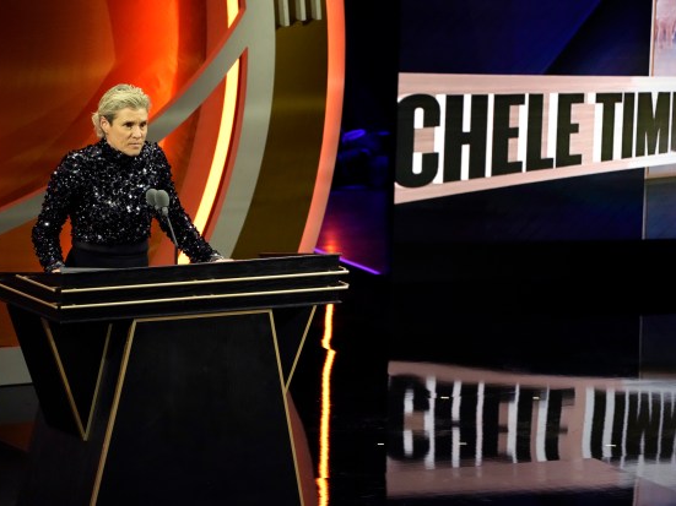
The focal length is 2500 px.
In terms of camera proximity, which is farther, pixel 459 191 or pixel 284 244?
pixel 459 191

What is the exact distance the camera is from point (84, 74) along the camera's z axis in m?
12.6

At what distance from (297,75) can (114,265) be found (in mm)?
5700

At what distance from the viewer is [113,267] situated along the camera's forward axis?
23.9 ft

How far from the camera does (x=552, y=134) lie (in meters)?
18.1

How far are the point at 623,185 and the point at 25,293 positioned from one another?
12.1 meters

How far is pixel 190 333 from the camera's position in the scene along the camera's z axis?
684cm

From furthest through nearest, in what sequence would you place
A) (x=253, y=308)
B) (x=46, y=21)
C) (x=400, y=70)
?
(x=400, y=70) → (x=46, y=21) → (x=253, y=308)

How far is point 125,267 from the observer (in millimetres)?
7052

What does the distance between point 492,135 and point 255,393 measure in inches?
428

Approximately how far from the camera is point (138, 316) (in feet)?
21.6

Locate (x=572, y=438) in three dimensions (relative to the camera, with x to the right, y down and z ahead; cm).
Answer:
(98, 78, 1047)

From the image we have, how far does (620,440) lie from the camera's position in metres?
10.4

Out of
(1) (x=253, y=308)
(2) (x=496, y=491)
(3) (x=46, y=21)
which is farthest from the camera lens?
(3) (x=46, y=21)

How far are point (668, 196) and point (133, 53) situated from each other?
7040mm

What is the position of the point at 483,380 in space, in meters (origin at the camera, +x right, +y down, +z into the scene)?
(0.73, 0.64, 12.56)

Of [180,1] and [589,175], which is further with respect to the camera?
[589,175]

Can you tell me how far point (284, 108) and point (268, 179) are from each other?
1.27 ft

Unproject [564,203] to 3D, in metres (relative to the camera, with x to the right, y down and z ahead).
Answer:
(1.67, -0.36, 18.40)

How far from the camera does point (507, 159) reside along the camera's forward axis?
58.8ft

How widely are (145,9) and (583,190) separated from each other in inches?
249

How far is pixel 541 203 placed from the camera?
1828 centimetres

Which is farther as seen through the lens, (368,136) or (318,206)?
(368,136)
